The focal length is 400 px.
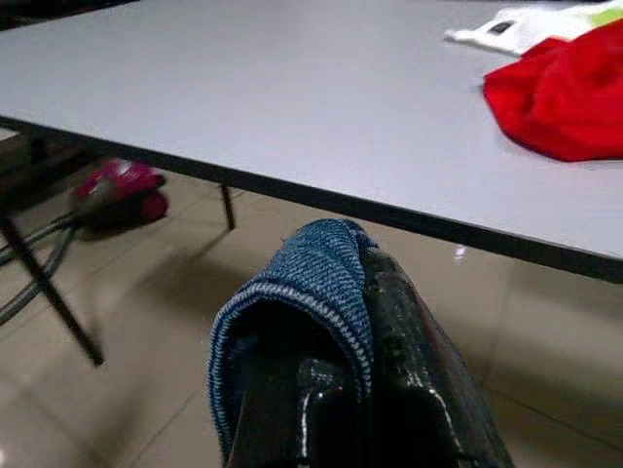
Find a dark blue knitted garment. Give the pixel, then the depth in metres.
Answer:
[293, 302], 0.057 metres

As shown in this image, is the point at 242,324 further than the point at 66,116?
No

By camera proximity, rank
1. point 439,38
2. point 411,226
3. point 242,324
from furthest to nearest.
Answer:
point 439,38 → point 411,226 → point 242,324

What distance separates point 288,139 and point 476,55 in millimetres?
301

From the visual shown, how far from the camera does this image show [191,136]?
341 mm

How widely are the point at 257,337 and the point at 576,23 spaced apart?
0.67 meters

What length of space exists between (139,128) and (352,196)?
219 millimetres

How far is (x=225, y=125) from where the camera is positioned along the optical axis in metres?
0.35

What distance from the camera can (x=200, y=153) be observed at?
0.32 m

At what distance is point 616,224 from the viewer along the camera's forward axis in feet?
0.75

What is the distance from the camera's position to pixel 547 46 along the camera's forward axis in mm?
396

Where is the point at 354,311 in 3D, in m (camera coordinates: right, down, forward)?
(0.007, 0.013, 0.061)

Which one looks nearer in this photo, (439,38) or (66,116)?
(66,116)

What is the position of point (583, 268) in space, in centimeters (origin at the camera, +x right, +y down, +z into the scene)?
(15.1, 2.2, 21.5)

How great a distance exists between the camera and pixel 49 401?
87.5cm

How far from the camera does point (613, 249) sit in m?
0.21

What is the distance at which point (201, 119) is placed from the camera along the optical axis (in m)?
0.37

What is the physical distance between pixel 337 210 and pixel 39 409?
942 mm
